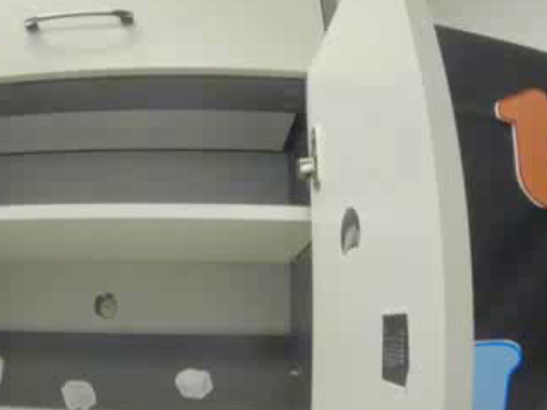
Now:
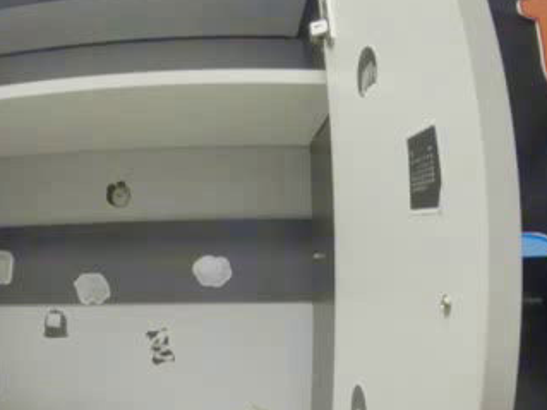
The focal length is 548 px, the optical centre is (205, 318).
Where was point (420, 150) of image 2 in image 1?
[394, 330]
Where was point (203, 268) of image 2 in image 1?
[185, 380]
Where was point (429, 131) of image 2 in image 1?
[401, 315]
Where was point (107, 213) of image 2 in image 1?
[94, 323]
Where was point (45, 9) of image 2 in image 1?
[45, 119]
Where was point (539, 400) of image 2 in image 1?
out of view
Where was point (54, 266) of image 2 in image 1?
[41, 370]
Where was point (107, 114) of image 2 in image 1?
[101, 234]
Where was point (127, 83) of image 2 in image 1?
[124, 212]
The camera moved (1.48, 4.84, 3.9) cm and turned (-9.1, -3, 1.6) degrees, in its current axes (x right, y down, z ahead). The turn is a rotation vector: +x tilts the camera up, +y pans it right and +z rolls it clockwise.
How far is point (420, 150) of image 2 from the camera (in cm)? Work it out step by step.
In image 1: (394, 330)
Lens distortion: too large to triangulate
Estimated depth: about 23.7 cm
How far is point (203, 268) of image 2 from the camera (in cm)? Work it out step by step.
In image 1: (185, 380)
Lens distortion: too large to triangulate
Estimated depth: about 73.2 cm
